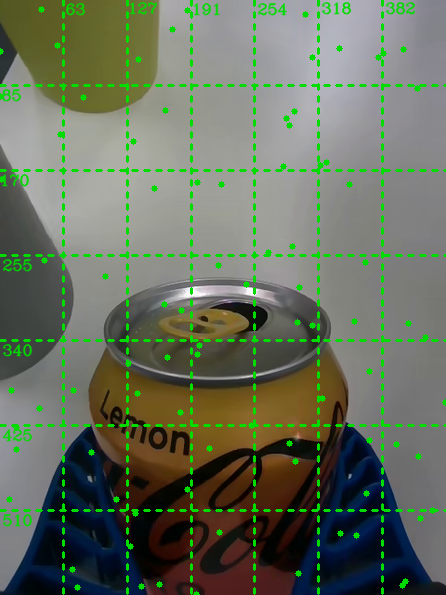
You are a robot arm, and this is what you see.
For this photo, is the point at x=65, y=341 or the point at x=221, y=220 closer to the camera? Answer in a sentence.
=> Checking the point at x=65, y=341 against the point at x=221, y=220, the one with less depth is the point at x=65, y=341.
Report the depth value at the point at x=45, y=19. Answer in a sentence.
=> The point at x=45, y=19 is at a depth of 33.2 cm.
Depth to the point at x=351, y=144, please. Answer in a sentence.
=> Along the camera's viewing axis, the point at x=351, y=144 is 47.5 cm out.
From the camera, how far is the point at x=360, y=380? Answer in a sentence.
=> The depth of the point at x=360, y=380 is 38.2 cm.
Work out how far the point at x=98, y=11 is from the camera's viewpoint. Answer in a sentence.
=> The point at x=98, y=11 lies at roughly 33.6 cm from the camera.
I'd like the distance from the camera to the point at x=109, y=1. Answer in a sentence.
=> The distance between the camera and the point at x=109, y=1 comes out to 33.2 cm.
